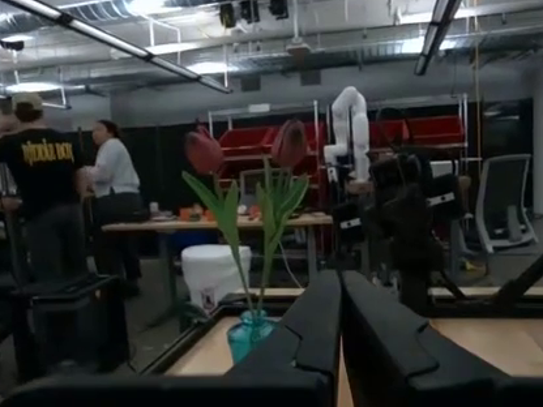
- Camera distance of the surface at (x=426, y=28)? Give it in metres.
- It's about 4.67 m away.
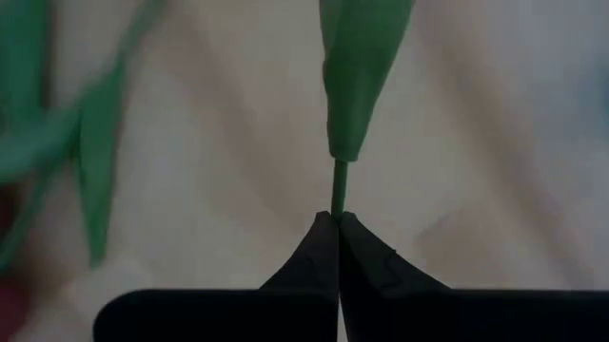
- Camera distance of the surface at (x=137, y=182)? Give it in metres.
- It's about 0.16 m away.
